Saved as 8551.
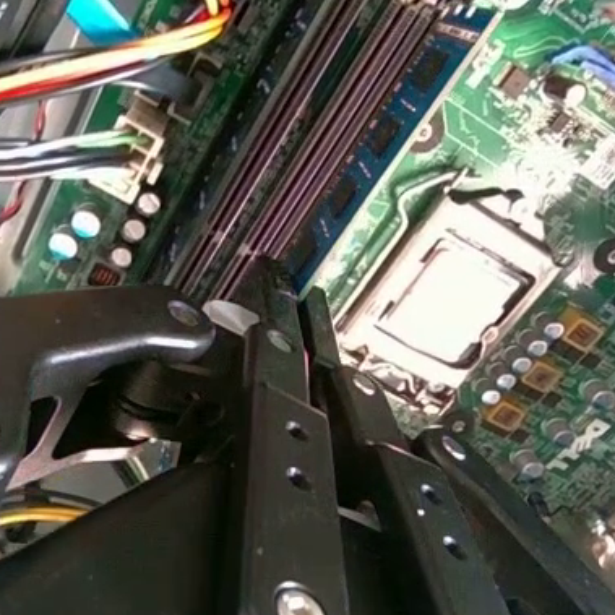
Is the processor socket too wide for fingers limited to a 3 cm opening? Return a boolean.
true
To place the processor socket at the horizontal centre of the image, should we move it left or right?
left
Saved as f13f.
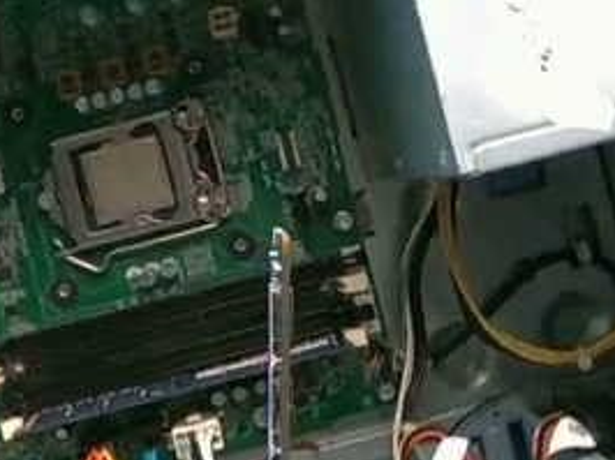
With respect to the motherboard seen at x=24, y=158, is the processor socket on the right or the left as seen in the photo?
right
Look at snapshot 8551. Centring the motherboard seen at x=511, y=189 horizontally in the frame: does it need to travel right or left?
left
